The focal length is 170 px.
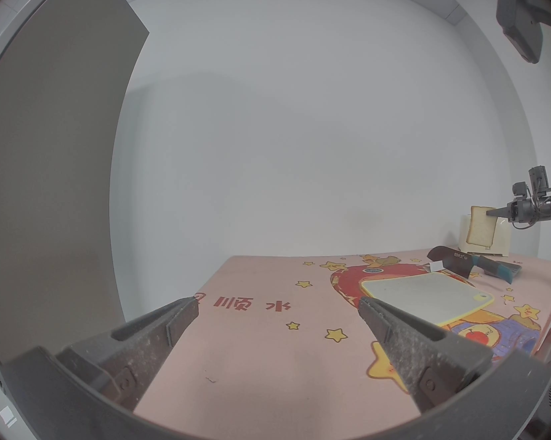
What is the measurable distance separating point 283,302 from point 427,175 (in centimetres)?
82.9

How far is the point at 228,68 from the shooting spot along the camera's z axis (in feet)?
1.914

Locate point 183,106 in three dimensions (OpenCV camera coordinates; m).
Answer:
(-0.388, -0.478, 0.589)

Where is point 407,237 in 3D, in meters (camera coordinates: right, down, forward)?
(0.559, 0.078, 0.630)

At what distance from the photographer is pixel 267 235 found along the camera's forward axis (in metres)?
0.619

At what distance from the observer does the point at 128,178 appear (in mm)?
596

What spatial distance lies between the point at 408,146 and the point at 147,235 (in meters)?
1.183

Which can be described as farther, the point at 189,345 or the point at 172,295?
the point at 172,295

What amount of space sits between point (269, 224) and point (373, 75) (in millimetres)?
844

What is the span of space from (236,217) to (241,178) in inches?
5.58

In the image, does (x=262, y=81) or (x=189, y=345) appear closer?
(x=189, y=345)

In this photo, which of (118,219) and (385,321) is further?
(118,219)

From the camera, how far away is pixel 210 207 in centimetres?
61.0

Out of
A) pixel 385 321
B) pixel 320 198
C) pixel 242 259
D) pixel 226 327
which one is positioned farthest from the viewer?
pixel 320 198

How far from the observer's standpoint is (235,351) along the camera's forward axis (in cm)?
17.9

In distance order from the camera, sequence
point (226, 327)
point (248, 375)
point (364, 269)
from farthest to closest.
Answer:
1. point (364, 269)
2. point (226, 327)
3. point (248, 375)

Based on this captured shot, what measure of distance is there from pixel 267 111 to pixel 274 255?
1.798ft

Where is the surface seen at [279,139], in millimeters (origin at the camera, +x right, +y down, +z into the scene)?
(17, -298, 604)

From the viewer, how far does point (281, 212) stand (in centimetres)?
61.6

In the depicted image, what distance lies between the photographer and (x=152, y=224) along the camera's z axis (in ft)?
1.996

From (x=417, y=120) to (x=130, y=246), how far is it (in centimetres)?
143.5

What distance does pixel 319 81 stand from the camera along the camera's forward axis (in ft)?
1.943

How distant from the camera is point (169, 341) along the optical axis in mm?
65
